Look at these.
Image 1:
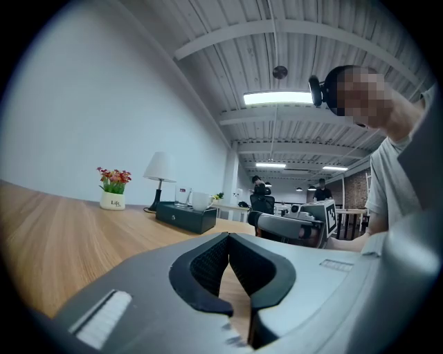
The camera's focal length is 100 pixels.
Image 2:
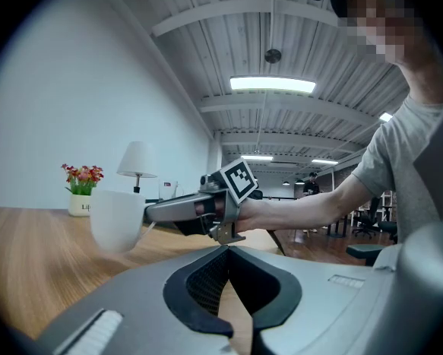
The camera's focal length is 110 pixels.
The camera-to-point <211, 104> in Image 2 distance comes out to 193 centimetres.
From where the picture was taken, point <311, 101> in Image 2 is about 154 centimetres away.
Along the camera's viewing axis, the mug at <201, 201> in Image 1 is 44 centimetres out.
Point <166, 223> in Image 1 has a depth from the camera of 39 centimetres.
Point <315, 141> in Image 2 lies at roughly 250 centimetres from the camera.
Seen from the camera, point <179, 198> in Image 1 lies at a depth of 46 centimetres.
